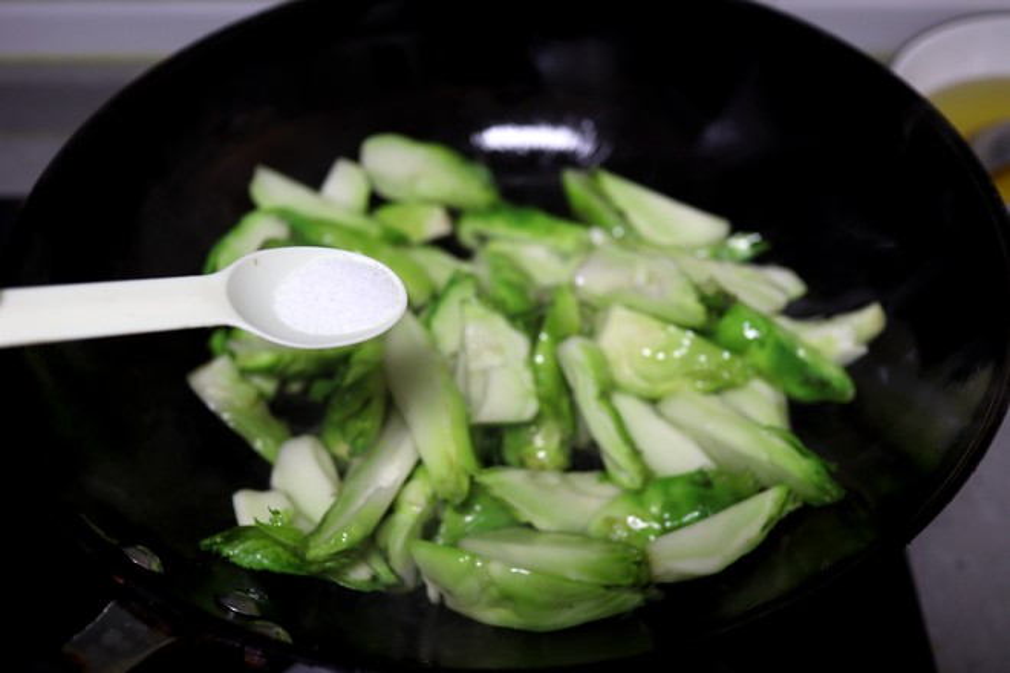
How long is it, the green vegetable piece at <514, 592>?
0.065 m
